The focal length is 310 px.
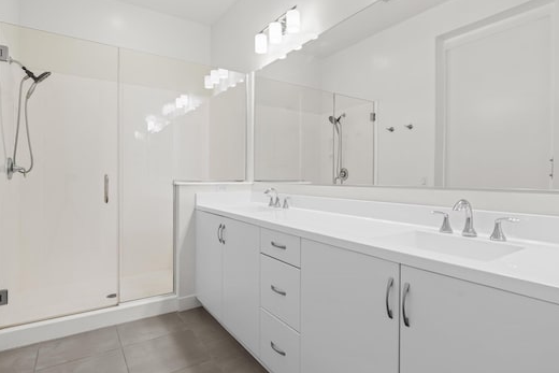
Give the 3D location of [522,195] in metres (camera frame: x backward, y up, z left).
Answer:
(-1.09, -0.03, -0.87)

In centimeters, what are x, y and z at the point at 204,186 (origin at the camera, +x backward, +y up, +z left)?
(-258, 1, 61)

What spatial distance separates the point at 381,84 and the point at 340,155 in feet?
1.63

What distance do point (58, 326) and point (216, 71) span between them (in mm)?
2275

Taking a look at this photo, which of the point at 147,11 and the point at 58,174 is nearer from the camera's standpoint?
the point at 58,174

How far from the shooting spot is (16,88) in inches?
84.4

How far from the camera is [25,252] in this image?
7.26 feet

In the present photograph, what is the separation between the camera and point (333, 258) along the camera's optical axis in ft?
3.69

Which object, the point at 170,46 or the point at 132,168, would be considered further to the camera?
the point at 170,46

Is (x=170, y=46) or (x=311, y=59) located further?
(x=170, y=46)

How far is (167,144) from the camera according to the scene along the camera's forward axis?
108 inches

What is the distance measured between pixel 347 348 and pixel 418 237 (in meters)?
0.50

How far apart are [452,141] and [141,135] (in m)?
2.32

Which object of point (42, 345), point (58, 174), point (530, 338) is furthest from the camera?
point (58, 174)

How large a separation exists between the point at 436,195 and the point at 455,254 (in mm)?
307

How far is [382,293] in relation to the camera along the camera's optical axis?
3.11ft

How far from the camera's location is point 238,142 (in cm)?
292

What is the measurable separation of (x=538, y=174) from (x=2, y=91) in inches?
112

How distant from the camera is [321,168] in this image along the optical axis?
6.83 feet

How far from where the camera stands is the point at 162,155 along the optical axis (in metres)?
2.71

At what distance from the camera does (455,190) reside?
1.29m

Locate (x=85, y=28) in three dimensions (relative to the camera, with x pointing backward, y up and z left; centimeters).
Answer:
(-285, 145, 177)

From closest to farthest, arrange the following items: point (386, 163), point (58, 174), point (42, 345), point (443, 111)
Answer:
point (443, 111) → point (386, 163) → point (42, 345) → point (58, 174)
